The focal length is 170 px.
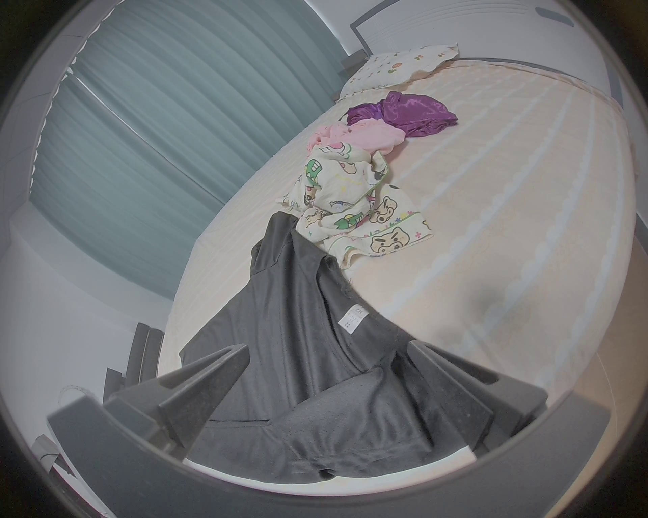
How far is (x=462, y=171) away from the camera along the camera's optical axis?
20.1cm

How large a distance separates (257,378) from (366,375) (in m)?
0.17

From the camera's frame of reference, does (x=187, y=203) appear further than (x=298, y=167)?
Yes

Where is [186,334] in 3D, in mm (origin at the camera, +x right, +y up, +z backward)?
(-472, -259, -478)

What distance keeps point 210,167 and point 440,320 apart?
67.83 inches

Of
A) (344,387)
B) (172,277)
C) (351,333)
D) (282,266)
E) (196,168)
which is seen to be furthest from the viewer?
(172,277)

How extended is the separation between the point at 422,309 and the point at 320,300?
0.398 feet

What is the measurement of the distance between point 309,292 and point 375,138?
298 millimetres

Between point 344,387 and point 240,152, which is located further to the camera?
point 240,152

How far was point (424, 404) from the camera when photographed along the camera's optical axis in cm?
10.4

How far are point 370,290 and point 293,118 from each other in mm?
1588

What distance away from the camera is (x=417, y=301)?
0.545 ft

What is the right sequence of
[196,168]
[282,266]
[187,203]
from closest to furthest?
[282,266] < [196,168] < [187,203]

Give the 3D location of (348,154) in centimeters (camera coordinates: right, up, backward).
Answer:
(3.9, 16.6, -25.2)

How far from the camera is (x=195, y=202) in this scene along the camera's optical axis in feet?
4.41

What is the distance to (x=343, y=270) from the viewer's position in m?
0.24

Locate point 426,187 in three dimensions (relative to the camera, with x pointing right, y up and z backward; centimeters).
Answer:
(15.3, 10.7, -22.8)

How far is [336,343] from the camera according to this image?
0.19 metres

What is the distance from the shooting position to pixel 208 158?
1.16 metres

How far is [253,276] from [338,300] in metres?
0.22

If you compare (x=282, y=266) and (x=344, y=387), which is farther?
(x=282, y=266)

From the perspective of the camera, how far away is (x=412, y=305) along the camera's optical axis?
16.7cm

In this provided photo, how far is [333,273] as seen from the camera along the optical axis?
236 millimetres
